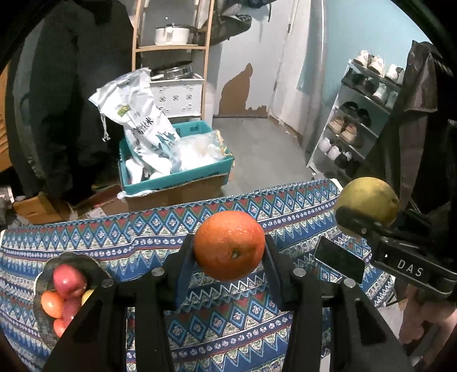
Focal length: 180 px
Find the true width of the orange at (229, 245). 1.7 inches
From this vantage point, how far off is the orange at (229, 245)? 3.6 inches
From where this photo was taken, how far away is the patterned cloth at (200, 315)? 9.2 inches
